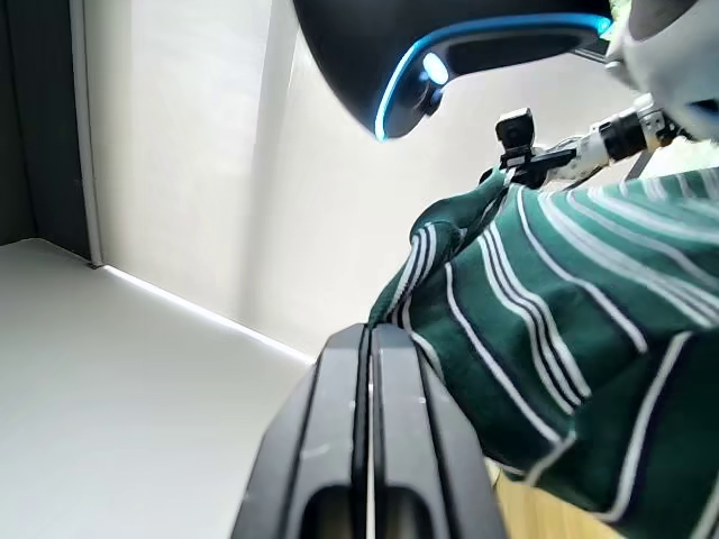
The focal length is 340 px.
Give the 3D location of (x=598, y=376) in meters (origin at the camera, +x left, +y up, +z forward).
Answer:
(-0.047, -0.017, 0.069)

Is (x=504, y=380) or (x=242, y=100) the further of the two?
(x=242, y=100)

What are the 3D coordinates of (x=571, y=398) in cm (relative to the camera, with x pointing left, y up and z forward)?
(-4.3, -2.2, 7.2)

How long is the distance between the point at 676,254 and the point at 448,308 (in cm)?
5.2

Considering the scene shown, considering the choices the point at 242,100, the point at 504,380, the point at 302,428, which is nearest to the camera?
the point at 302,428

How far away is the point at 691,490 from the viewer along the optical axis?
61 mm

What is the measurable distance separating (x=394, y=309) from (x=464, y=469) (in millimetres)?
54

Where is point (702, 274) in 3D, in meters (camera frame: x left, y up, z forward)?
(-0.072, 0.004, 0.072)

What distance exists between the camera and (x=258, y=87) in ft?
3.186

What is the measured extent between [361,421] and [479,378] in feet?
0.124

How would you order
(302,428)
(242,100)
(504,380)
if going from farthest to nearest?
(242,100), (504,380), (302,428)

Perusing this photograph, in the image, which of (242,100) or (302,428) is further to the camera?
(242,100)

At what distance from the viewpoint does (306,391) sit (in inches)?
2.57

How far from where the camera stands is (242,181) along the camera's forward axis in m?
1.098

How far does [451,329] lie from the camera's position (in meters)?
0.095

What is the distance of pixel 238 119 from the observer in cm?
102.1

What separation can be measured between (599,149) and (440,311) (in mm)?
477

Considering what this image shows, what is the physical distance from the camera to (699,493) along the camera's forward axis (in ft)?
0.214

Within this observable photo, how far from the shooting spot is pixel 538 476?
0.235ft

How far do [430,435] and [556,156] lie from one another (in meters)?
0.510

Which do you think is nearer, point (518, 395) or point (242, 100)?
point (518, 395)

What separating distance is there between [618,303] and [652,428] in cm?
2.5

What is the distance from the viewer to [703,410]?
0.061 m
